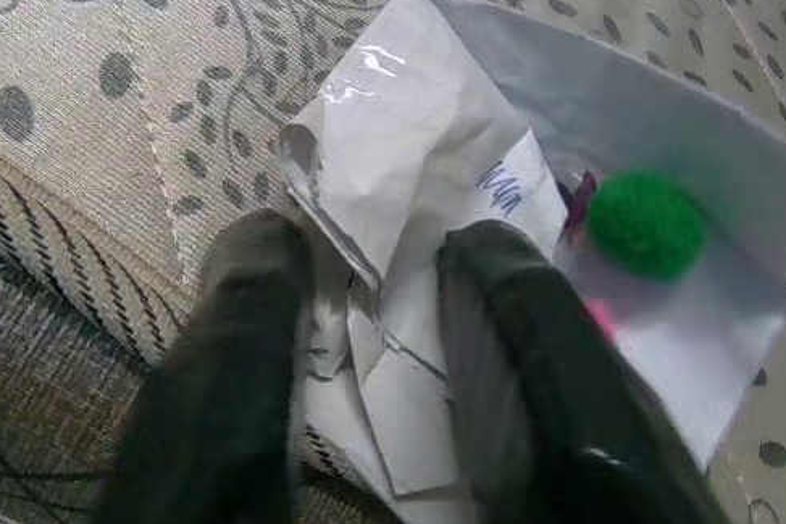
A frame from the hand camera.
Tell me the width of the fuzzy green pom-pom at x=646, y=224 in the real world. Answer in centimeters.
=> 1.9 centimetres
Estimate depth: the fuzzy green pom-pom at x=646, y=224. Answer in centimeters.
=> 10.4 centimetres
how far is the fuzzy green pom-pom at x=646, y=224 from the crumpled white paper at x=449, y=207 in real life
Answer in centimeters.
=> 3.1 centimetres
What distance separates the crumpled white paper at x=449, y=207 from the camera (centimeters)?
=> 11.4 centimetres
